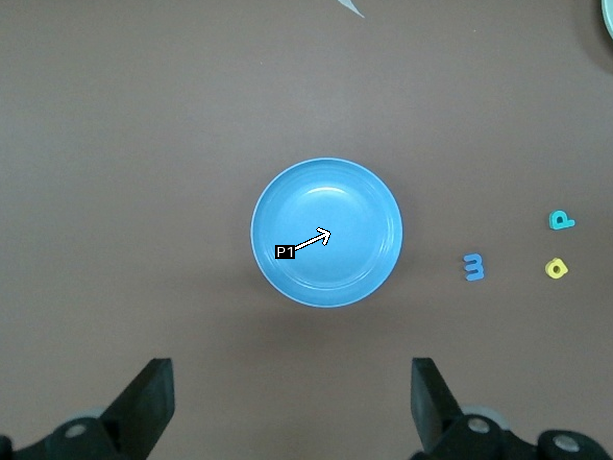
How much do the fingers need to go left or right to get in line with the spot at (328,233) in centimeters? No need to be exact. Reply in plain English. The off-center distance of the spot at (328,233) from the gripper centerline is 2 centimetres right.
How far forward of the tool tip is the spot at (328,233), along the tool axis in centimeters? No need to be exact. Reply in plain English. Depth-wise, along the approach, the spot at (328,233) lies in front of the fingers by 39 centimetres.
